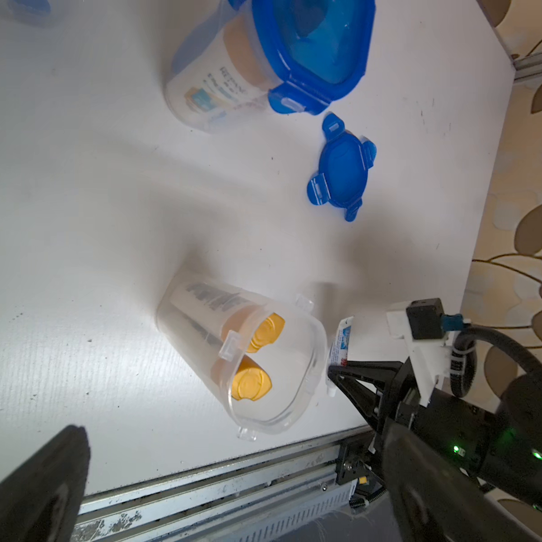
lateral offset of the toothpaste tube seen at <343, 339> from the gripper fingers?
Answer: Right by 15.1 cm.
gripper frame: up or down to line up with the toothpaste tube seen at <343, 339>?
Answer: Down.
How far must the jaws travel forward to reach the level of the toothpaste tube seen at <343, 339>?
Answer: About 27.6 cm.
